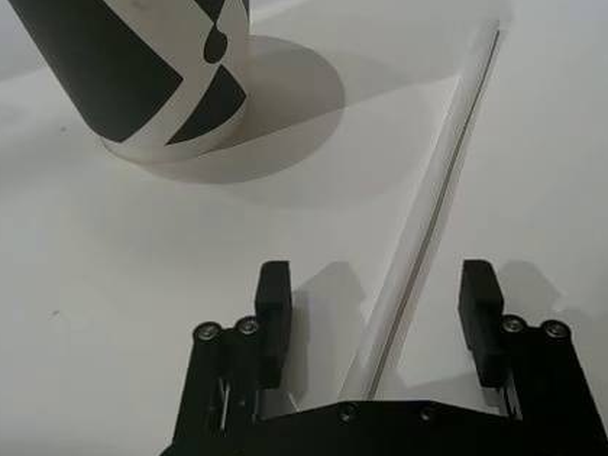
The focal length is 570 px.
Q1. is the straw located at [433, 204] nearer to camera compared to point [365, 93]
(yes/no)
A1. yes

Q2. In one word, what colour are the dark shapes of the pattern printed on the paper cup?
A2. Green

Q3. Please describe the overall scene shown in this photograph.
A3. A black two-fingered gripper reaches in from the bottom of the view over a pale surface. A long, thin, whitish straw-like object lies on the surface and extends away from between the gripper's fingers. Part of a patterned container is visible at the upper left, casting a shadow to its right.

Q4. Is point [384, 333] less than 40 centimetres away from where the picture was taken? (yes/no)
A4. yes

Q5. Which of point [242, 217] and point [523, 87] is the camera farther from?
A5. Point [523, 87], it's more distant.

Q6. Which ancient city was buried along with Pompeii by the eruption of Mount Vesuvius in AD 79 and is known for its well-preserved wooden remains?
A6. The city was Herculaneum.

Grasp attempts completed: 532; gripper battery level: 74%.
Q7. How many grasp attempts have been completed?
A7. A total of 532 grasp attempts have been completed.

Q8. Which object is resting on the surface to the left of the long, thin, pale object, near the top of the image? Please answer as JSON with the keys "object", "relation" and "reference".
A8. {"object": "cup", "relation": "left of", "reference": "long, thin, pale object"}

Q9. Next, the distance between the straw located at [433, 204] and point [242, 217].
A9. It's about 6.8 centimetres.

